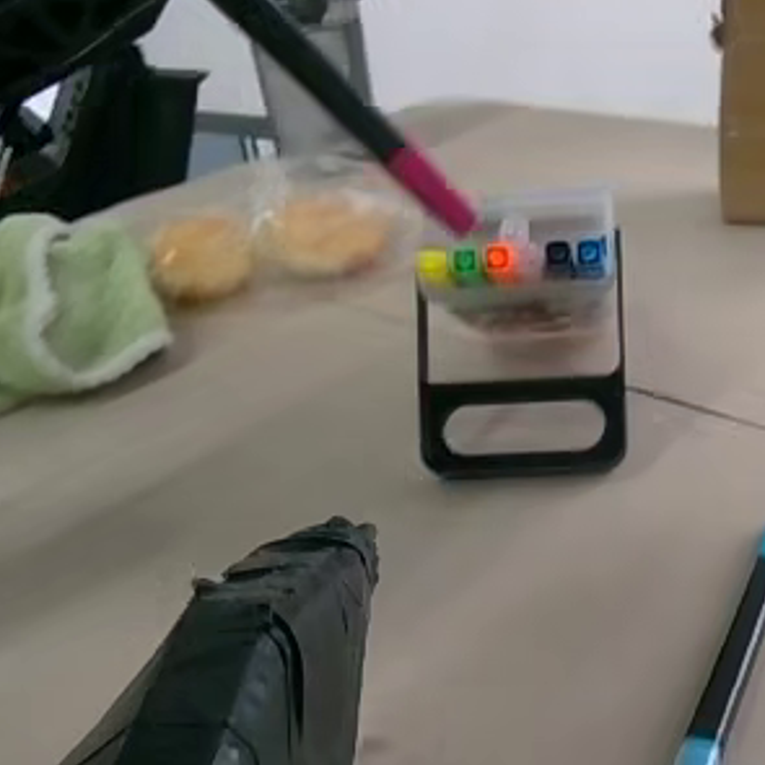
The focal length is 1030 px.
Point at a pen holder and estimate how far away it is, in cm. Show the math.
Location: (519, 325)
Opposite edges: (515, 195), (526, 475)
Span in pixels = √((526 - 515)² + (475 - 195)²) = 280 px
Actual span ≈ 11.0 cm
Distance = focal length × actual span / span in pixels = 1030 × 11.0 / 280 = 40.5 cm
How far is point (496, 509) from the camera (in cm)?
37.9
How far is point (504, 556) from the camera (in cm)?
35.2
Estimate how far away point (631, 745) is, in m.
0.272
